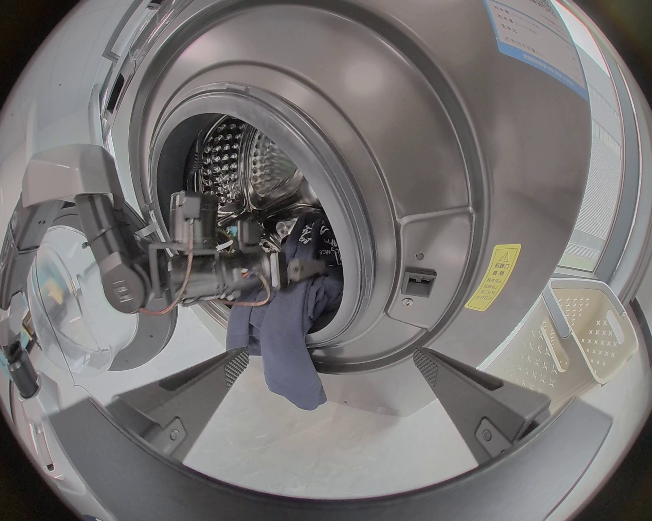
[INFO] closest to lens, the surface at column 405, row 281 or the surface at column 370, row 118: the surface at column 370, row 118
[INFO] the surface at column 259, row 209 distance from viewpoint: 500 millimeters
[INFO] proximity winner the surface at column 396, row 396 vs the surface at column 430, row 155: the surface at column 430, row 155
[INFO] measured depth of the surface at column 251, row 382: 465 millimeters
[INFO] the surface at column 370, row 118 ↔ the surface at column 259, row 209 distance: 489 millimeters
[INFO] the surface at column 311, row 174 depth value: 99 millimeters
